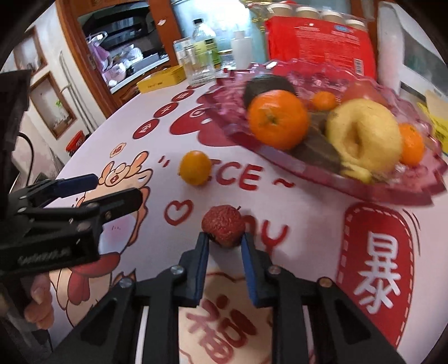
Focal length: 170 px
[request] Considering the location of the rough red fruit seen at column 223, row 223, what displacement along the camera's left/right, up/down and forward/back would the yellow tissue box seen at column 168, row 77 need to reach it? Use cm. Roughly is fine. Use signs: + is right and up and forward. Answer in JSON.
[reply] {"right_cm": 17, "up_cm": -37, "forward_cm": -30}
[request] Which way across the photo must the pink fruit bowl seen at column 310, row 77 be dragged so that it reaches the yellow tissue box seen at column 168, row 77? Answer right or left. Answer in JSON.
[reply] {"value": "left"}
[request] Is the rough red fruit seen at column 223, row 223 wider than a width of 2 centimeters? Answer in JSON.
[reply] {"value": true}
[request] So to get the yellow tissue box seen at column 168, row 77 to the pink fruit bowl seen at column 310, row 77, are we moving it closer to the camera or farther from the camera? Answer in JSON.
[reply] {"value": "closer"}
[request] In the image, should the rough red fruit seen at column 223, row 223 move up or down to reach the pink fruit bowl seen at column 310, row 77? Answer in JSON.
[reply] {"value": "up"}
